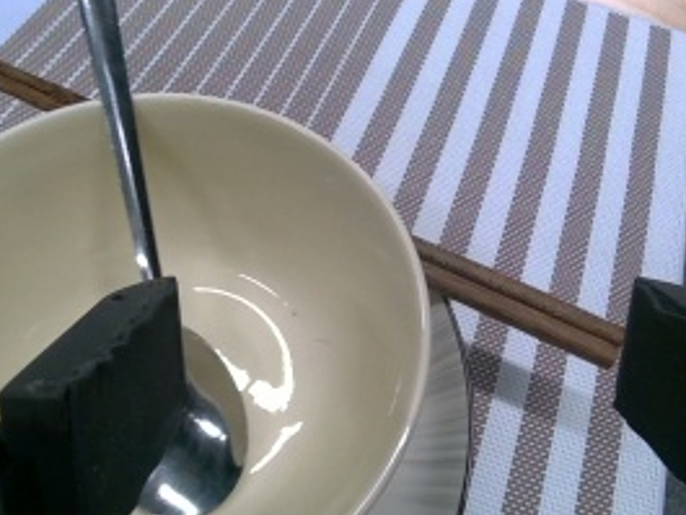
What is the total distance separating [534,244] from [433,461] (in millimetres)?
104

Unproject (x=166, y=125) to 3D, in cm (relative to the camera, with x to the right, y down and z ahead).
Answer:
(-5.0, -3.7, 16.1)

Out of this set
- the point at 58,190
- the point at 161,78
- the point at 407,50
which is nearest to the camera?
the point at 58,190

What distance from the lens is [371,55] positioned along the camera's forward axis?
26.5cm

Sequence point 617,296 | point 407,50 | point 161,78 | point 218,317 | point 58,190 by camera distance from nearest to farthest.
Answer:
point 58,190
point 218,317
point 617,296
point 161,78
point 407,50

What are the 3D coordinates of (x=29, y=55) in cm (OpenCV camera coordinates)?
(-13.6, -8.8, 24.8)

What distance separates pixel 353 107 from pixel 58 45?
0.439 feet

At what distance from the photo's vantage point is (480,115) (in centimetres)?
25.3

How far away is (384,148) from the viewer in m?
0.239

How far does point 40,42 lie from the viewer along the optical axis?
25.3cm

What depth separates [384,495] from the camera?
0.531 feet

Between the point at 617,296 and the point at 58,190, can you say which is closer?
the point at 58,190

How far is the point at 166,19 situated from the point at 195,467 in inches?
8.10

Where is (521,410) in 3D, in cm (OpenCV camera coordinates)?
(6.1, 5.2, 18.9)

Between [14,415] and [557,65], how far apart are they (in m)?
0.276

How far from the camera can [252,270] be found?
0.187 m

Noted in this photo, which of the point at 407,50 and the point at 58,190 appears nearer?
the point at 58,190

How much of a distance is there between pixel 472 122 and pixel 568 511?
160 mm

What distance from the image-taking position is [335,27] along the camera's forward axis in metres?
0.273

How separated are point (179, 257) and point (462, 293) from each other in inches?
3.61

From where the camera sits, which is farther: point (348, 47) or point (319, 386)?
point (348, 47)

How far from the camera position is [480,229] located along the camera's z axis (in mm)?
223

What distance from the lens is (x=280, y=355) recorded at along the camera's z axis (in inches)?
7.14
